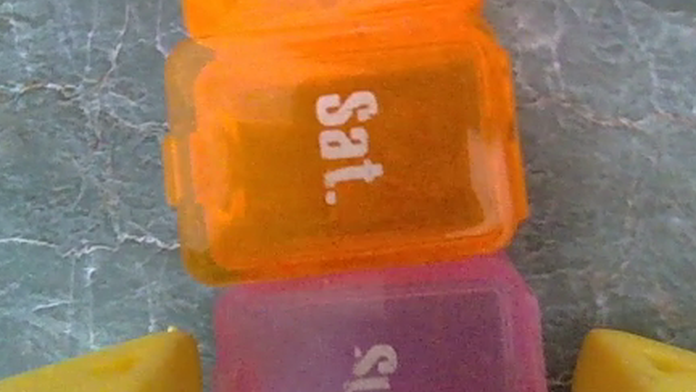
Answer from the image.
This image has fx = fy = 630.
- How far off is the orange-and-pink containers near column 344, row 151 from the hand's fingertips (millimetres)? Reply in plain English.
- About 38 mm.
